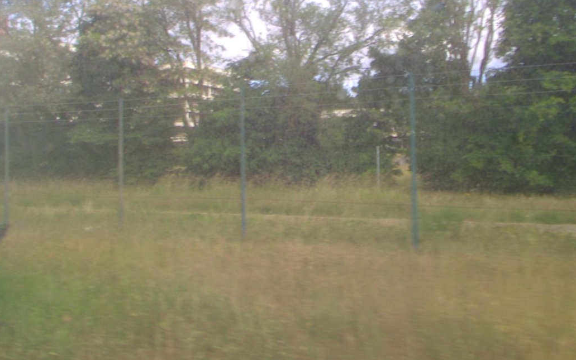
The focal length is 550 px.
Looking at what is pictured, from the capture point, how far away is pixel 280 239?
8701mm

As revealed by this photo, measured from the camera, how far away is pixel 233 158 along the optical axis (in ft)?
73.1

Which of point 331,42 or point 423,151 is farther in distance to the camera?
point 331,42

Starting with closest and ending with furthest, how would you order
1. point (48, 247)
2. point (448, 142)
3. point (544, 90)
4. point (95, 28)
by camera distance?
point (48, 247), point (544, 90), point (448, 142), point (95, 28)

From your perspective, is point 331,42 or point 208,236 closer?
point 208,236

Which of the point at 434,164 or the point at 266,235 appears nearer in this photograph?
the point at 266,235

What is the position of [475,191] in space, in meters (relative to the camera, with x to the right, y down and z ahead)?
(7.01, 0.38, 20.51)

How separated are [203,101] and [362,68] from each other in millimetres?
7416

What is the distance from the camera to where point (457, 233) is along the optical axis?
9.04m

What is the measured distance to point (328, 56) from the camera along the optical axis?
23.0 meters

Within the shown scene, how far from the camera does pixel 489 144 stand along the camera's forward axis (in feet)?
61.8

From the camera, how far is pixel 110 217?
11562 mm

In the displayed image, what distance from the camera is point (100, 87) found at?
86.5 ft

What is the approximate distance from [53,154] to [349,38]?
15953mm

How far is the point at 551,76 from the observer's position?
54.1 ft

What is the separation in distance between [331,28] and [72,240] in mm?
16383

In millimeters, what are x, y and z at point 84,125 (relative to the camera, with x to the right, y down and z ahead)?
(-9317, -2419, 25176)

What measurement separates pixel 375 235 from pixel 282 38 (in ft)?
62.8

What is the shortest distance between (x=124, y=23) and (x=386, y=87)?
1123 cm

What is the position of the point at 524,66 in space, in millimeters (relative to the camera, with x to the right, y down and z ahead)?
(8042, -3701, 18305)

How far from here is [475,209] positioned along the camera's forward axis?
1367 centimetres

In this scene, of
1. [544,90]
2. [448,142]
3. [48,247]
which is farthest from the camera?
[448,142]

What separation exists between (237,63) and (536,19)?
528 inches
